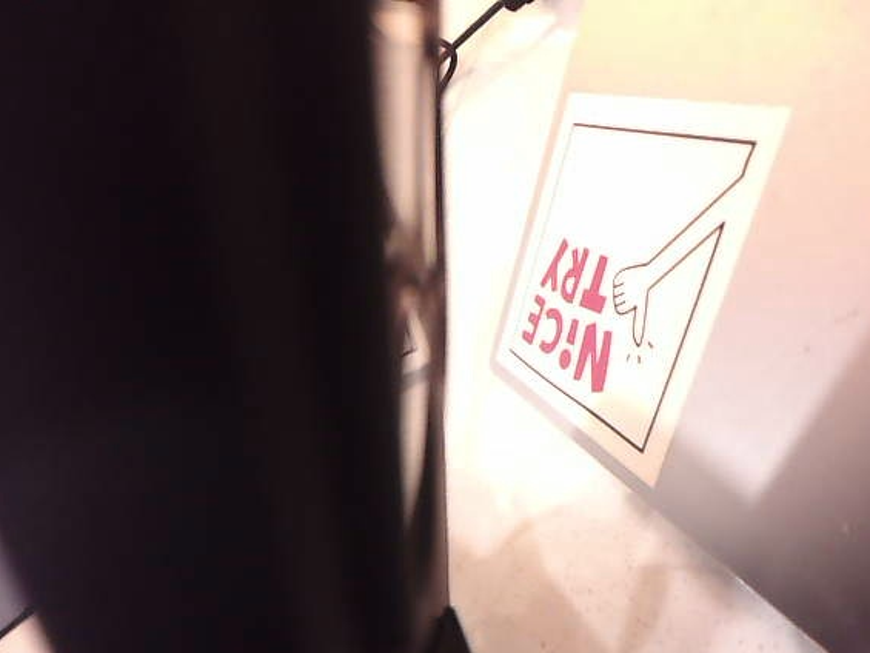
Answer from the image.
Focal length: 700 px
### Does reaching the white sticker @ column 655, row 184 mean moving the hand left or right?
Right, that's it.

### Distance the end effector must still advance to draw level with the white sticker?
It's 11.9 cm.

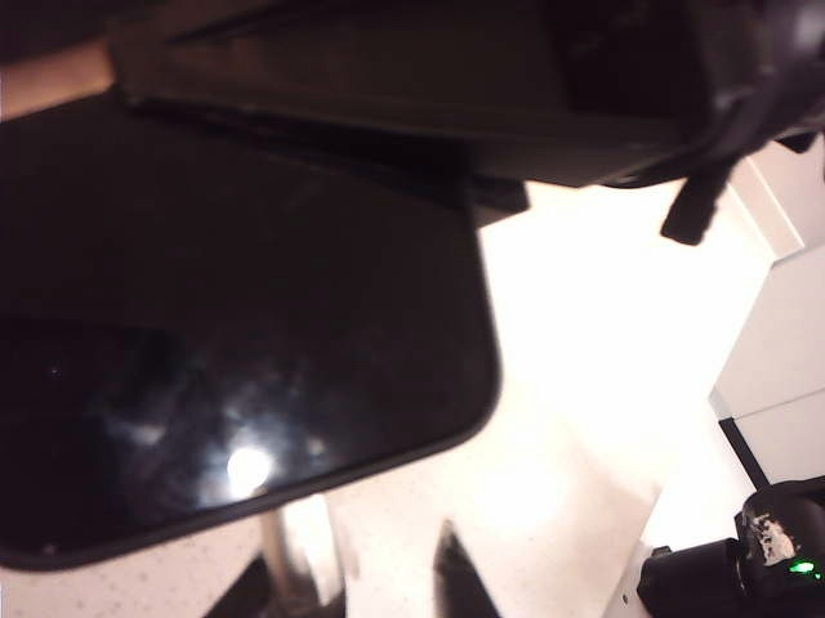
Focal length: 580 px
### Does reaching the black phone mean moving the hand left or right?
Left, that's it.

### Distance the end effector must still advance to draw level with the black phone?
It's 0.7 cm.

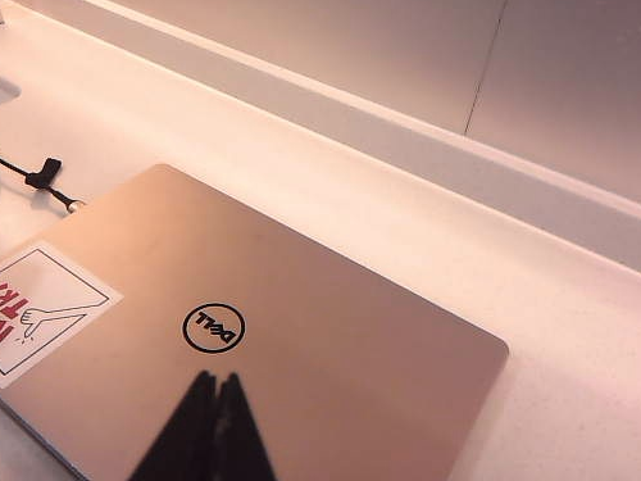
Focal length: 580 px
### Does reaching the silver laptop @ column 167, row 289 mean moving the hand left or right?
Left, that's it.

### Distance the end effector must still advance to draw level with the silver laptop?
It's 23.9 cm.

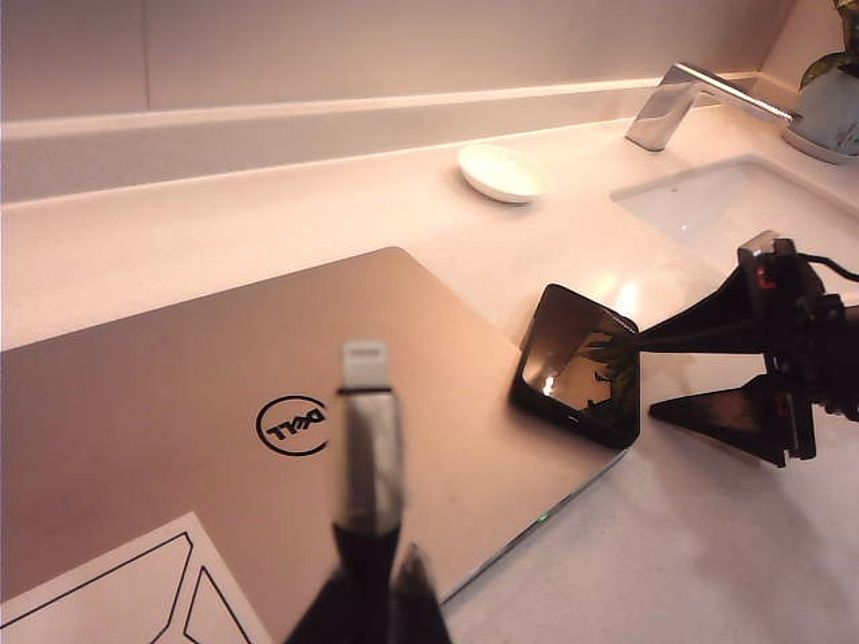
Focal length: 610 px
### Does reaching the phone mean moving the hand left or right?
Right, that's it.

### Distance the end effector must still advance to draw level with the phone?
It's 25.9 cm.

